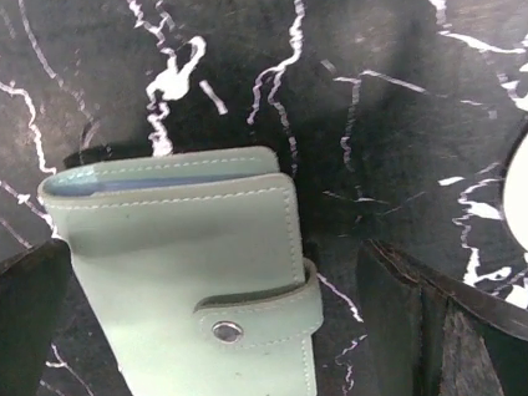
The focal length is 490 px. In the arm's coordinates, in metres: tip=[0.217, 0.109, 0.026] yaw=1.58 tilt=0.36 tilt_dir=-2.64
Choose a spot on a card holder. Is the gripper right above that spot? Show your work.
Card holder: pixel (201, 284)
Spot straight below the gripper: (212, 247)
Gap right in the image ≈ -0.002 m
Gap up in the image ≈ -0.011 m
Image right, in the arm's axes = (cos(yaw), sin(yaw)) = (cos(1.58), sin(1.58)) = (-0.009, 1.000)
Image up, in the arm's axes = (-sin(yaw), cos(yaw)) = (-1.000, -0.009)
Move = gap right × image right + gap up × image up = -0.002 × (-0.009, 1.000) + (-0.011) × (-1.000, -0.009) = (0.011, -0.002) m
Goal = tip + move = (0.217, 0.109) + (0.011, -0.002) = (0.228, 0.107) m
Length of the move = √(0.011² + (-0.002)²) = 0.011 m
Lined up (within 0.02 m)? 0.011 < 0.02, so yes
